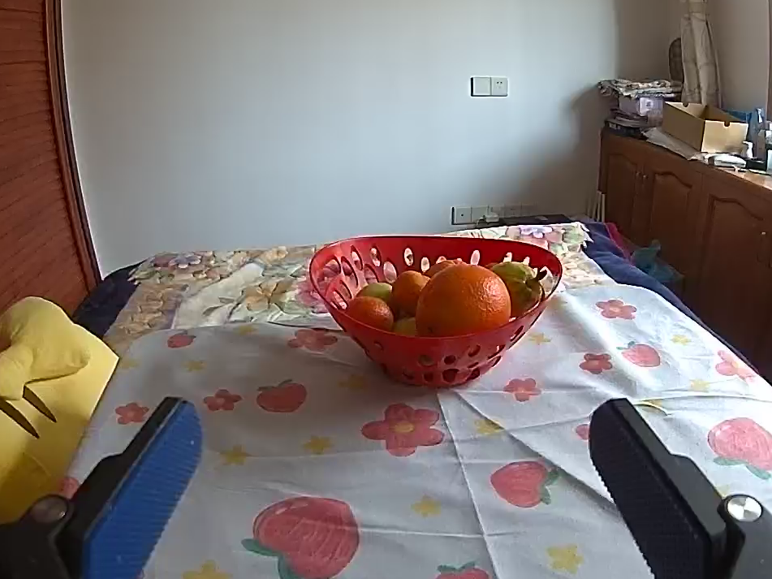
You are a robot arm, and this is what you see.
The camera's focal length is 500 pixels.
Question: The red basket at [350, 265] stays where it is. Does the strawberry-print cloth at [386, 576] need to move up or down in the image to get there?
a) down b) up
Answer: b) up

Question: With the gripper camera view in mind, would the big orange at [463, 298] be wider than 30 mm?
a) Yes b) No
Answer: a) Yes

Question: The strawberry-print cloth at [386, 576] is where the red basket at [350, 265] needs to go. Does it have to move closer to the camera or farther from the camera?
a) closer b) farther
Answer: a) closer

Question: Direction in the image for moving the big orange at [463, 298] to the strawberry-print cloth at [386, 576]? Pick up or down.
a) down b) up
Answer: a) down

